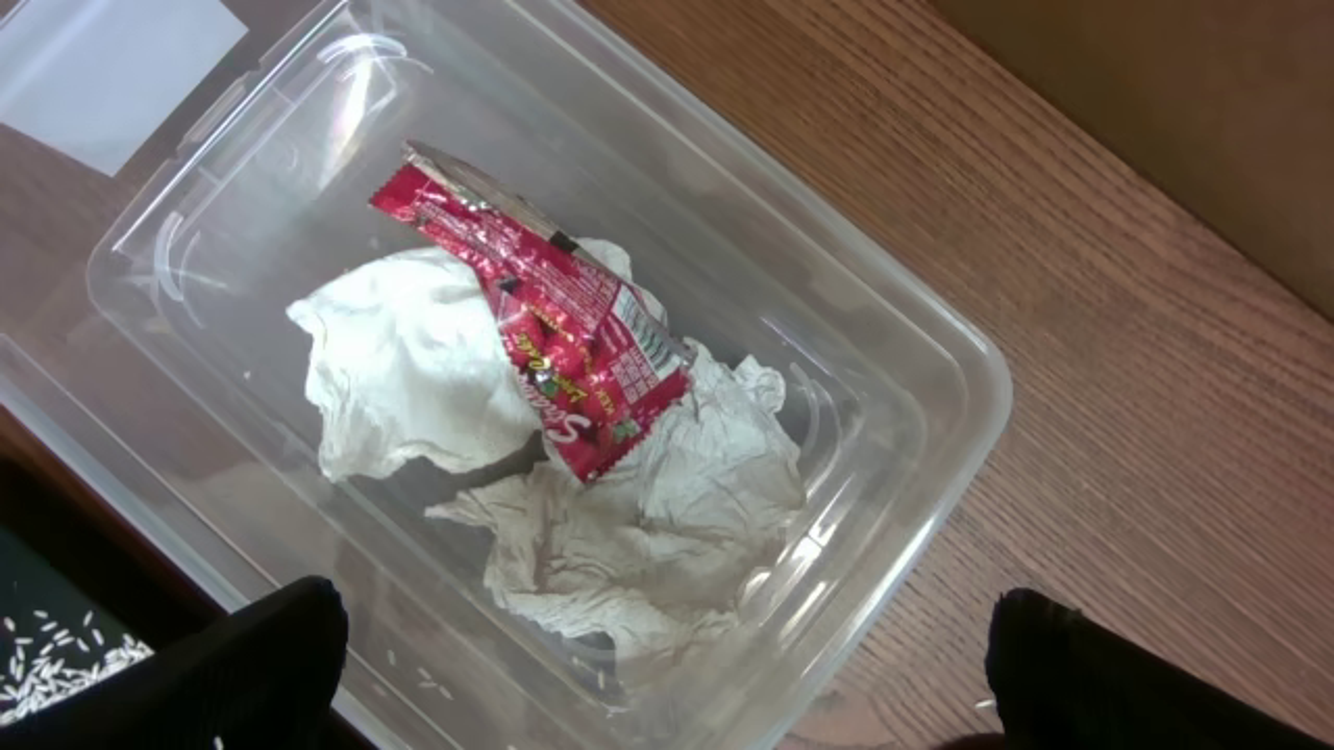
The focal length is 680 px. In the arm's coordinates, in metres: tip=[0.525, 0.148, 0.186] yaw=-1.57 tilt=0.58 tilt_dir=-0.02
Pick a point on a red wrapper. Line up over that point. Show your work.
Red wrapper: pixel (599, 361)
Spot straight below the gripper: (658, 518)
Error right in the picture ~ -0.022 m
Error up in the picture ~ 0.058 m
Picture right, in the arm's axes = (cos(yaw), sin(yaw)) = (cos(-1.57), sin(-1.57)) = (0.001, -1.000)
Picture up, in the arm's axes = (-sin(yaw), cos(yaw)) = (1.000, 0.001)
Move = error right * picture right + error up * picture up = -0.022 * (0.001, -1.000) + 0.058 * (1.000, 0.001) = (0.058, 0.022) m
New position = tip + move = (0.525, 0.148) + (0.058, 0.022) = (0.583, 0.170) m
Length of the move = sqrt(0.058**2 + 0.022**2) = 0.062 m
Lined up to begin with (within 0.02 m)? 0.062 >= 0.02, so no
